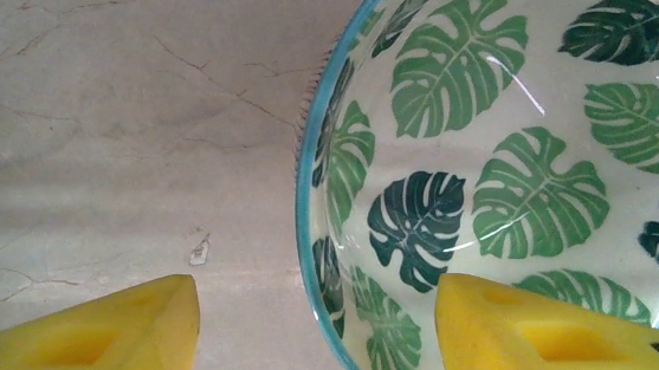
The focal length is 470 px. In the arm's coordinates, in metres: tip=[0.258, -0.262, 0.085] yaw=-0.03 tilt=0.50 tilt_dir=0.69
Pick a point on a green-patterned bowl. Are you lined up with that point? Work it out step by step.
Green-patterned bowl: at (502, 132)
Spot straight below the gripper: (239, 206)
Offset right in the picture ≈ 0.073 m
Offset up in the picture ≈ 0.024 m
Picture right, in the arm's axes = (cos(yaw), sin(yaw)) = (cos(-0.03), sin(-0.03)) = (1.000, -0.030)
Picture up, in the arm's axes = (-sin(yaw), cos(yaw)) = (0.030, 1.000)
Move = offset right × picture right + offset up × picture up = 0.073 × (1.000, -0.030) + 0.024 × (0.030, 1.000) = (0.074, 0.022) m
New position = tip + move = (0.258, -0.262) + (0.074, 0.022) = (0.332, -0.240) m
Length of the move = √(0.074² + 0.022²) = 0.077 m
Lined up (within 0.02 m)? 0.077 ≥ 0.02, so no
